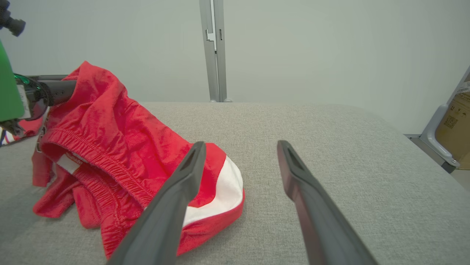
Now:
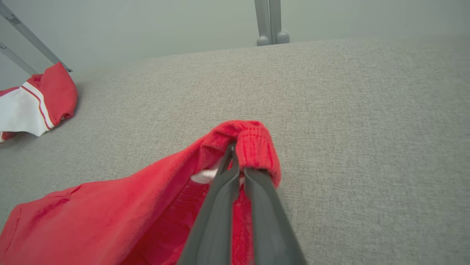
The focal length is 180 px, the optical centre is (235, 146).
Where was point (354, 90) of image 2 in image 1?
[261, 125]
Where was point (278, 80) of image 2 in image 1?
[217, 119]
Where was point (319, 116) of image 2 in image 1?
[239, 137]
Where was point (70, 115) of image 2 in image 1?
[34, 132]
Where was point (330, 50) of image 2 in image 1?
[250, 106]
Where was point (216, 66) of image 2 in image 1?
[174, 109]
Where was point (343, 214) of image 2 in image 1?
[249, 182]
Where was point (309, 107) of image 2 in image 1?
[234, 133]
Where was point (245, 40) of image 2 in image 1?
[198, 102]
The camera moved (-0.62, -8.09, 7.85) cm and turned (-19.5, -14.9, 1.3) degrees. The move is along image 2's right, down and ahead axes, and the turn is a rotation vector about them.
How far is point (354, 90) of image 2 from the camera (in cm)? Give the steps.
In image 1: (261, 125)
Lens distortion: small
With the camera's turn undone = (261, 125) rotated by (19.5, 14.9, -1.3) degrees = (317, 51)
Parallax in y = 51 - 90 = -39 px
Pixels from centre = 51 - 146 = -95 px
Depth = (focal length × move down - pixels from centre × move ahead) / parallax = (180 × (-8.09) - (-95) × 7.85) / (-39) = (-1456.2 - (-745.75)) / (-39) = -710.45 / (-39) = 18.2 cm
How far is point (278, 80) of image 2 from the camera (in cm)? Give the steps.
In image 1: (217, 119)
Lens distortion: small
With the camera's turn undone = (217, 119) rotated by (19.5, 14.9, -1.3) degrees = (264, 49)
Parallax in y = 49 - 80 = -31 px
Pixels from centre = 49 - 146 = -97 px
Depth = (focal length × move down - pixels from centre × move ahead) / parallax = (180 × (-8.09) - (-97) × 7.85) / (-31) = (-1456.2 - (-761.45)) / (-31) = -694.75 / (-31) = 22.4 cm
